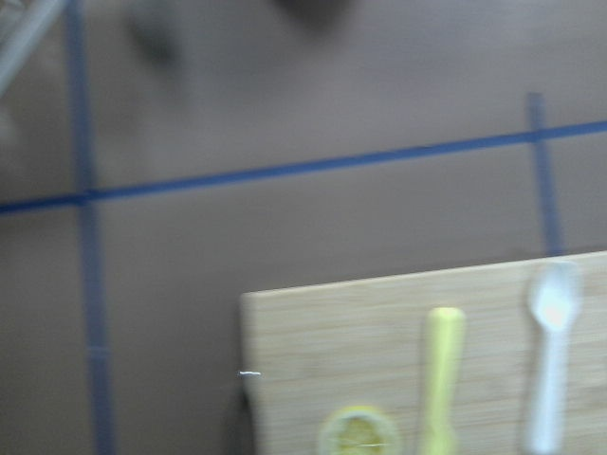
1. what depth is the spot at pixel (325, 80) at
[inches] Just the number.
15.6
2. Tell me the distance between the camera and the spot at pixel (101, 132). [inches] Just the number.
15.5
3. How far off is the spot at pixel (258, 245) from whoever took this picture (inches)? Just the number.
15.3
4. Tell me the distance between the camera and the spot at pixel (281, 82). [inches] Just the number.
15.6
